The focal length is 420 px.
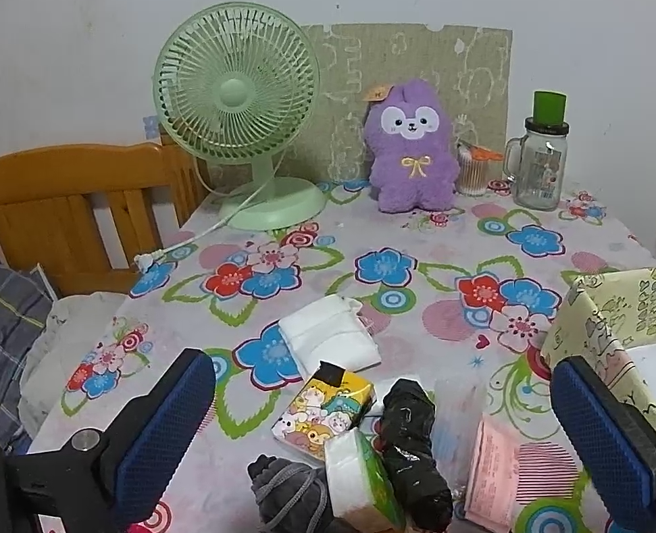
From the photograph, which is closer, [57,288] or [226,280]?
[226,280]

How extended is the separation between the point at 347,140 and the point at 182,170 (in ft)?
1.01

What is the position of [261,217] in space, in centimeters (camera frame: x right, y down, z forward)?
(-9.9, -7.2, 61.2)

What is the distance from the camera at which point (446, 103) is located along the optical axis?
2.174 feet

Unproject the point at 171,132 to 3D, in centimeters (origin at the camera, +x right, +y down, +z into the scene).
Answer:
(-21.3, -17.4, 50.7)

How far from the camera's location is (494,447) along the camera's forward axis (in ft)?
0.83

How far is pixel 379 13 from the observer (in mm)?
591

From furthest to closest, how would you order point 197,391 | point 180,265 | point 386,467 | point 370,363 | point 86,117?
point 86,117
point 180,265
point 370,363
point 386,467
point 197,391

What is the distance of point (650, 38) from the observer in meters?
0.53

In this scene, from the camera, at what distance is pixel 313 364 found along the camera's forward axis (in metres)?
0.35

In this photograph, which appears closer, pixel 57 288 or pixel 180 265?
pixel 180 265

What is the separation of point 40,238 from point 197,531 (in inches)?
34.81

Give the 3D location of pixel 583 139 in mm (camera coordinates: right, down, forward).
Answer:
(486, -240, 661)

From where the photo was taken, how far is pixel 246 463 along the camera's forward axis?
28.8 centimetres

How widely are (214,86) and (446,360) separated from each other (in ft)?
1.32

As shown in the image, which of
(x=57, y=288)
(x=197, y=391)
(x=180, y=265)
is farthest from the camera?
(x=57, y=288)

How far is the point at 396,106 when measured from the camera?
615mm

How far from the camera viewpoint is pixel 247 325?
0.43 metres

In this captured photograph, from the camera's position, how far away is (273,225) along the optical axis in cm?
60.9

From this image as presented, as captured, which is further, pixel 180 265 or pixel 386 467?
pixel 180 265

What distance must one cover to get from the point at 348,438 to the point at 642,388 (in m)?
0.18

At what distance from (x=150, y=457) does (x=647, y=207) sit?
3.258ft

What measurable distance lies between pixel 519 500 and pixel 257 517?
0.591ft
